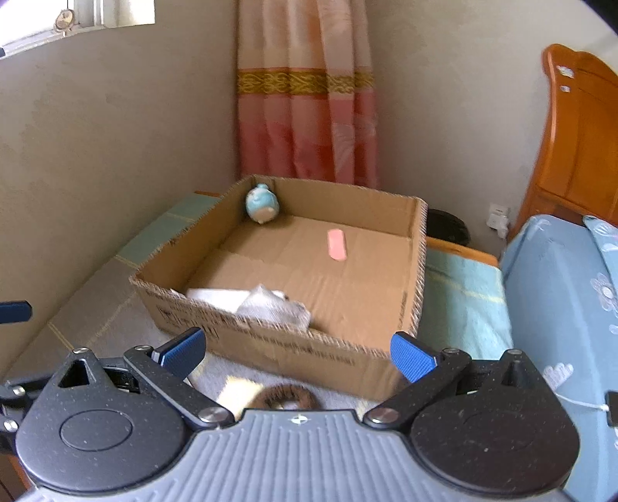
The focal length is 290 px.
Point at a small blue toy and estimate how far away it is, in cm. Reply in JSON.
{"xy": [262, 204], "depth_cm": 38.9}
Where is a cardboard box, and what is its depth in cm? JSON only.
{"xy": [361, 299], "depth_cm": 30.1}
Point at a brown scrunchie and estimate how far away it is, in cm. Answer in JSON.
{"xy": [280, 394], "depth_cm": 22.9}
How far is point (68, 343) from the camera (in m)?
0.269
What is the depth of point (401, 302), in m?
0.294
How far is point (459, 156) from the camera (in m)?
0.891
